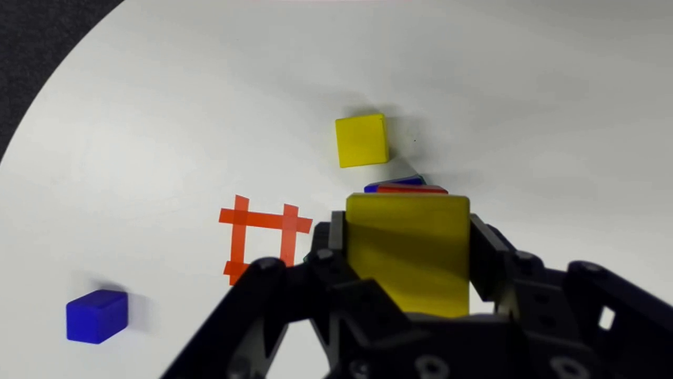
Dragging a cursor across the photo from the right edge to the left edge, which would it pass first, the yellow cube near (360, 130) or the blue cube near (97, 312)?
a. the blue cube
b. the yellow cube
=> b. the yellow cube
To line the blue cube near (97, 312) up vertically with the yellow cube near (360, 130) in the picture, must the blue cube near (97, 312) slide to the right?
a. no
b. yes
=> b. yes
